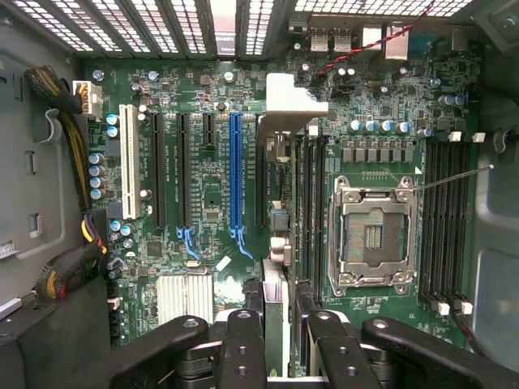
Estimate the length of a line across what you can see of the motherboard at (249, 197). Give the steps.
True size ≈ 31.3 cm
Endpoints: (93, 198), (473, 197)
Size in the image = sqrt((473 - 93)^2 + (198 - 197)^2) = 380 px
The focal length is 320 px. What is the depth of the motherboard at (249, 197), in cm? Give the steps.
Depth = focal length * true size / size in the image = 320 * 31.3 / 380 = 26.4 cm
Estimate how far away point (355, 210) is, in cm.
26.1
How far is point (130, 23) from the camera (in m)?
0.18
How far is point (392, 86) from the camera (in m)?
0.26
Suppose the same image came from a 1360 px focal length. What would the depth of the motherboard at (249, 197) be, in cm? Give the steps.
Depth = focal length * true size / size in the image = 1360 * 31.3 / 380 = 112.0 cm
